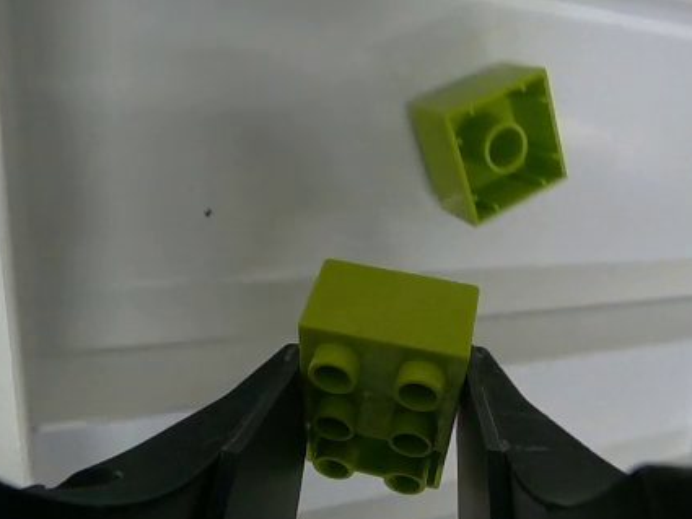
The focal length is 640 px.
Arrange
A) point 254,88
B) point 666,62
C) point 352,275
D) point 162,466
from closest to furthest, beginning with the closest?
1. point 162,466
2. point 352,275
3. point 254,88
4. point 666,62

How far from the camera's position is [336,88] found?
166 millimetres

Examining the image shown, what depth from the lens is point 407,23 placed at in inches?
6.59

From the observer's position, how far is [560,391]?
9.16 inches

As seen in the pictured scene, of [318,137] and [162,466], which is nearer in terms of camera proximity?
[162,466]

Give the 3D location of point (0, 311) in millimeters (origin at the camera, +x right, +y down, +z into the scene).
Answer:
(-80, 12, 155)

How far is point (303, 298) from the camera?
0.180m

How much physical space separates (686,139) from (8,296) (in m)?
0.213

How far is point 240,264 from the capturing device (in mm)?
171

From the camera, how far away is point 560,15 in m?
0.183

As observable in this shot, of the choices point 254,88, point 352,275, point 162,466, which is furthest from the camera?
point 254,88

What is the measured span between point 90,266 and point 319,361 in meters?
0.070

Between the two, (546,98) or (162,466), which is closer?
(162,466)

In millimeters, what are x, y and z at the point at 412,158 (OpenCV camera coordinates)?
(19, -28, 180)

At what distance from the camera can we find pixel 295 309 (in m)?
0.179

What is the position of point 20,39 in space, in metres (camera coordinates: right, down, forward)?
(-0.066, -0.045, 0.138)

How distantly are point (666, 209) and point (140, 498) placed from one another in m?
0.216

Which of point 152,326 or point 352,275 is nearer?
point 352,275

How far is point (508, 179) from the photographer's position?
0.173 metres

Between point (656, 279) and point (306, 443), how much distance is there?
0.161 m

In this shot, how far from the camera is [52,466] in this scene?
168mm

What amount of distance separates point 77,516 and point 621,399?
0.243 metres

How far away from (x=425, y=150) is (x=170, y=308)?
0.260 ft
